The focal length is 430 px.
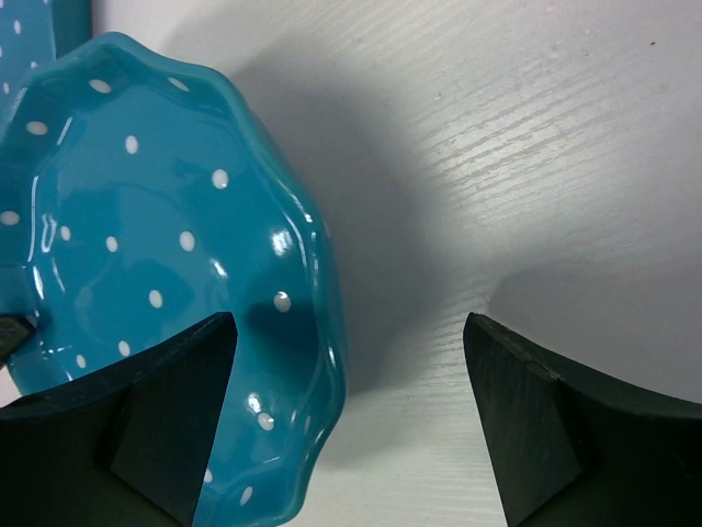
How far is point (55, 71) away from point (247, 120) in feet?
0.303

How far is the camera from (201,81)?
13.1 centimetres

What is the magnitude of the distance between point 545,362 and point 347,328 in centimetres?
10.7

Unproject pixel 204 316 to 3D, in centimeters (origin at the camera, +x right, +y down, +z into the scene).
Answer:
(-5.5, 2.1, 16.7)

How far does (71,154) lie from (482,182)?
0.566 ft

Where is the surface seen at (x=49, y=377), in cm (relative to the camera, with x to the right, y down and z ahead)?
(-15.0, 5.8, 21.6)

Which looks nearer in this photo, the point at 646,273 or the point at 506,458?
the point at 506,458

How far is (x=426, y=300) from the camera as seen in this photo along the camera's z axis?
6.66 inches

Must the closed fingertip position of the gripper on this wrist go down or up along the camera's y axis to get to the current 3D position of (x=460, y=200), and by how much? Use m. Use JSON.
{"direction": "up", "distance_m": 0.043}

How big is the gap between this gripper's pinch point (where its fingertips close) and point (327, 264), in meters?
0.030

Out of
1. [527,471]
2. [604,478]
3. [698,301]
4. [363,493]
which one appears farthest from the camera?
[363,493]

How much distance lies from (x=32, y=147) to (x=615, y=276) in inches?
9.26

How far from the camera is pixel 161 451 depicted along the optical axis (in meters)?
0.093

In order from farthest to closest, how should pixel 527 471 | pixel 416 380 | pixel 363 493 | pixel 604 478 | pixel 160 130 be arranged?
pixel 363 493 > pixel 416 380 > pixel 160 130 > pixel 527 471 > pixel 604 478

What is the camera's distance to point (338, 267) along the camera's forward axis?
188mm

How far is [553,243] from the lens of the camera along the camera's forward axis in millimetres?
141

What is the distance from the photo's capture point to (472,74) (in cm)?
14.3

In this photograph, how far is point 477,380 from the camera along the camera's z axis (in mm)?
131

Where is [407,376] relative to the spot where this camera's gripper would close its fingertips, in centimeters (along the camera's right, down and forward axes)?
(2.5, 2.7, 3.2)

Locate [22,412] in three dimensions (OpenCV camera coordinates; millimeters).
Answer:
(-48, 22, 63)

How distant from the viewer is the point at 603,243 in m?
0.133

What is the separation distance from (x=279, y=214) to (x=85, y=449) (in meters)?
0.084

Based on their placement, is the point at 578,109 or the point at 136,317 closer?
the point at 578,109

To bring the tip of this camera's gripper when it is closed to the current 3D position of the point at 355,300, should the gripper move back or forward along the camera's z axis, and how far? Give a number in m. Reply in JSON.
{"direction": "forward", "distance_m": 0.038}

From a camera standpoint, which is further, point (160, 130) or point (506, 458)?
point (160, 130)

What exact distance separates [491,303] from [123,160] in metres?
0.154

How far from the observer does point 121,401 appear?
7.8cm
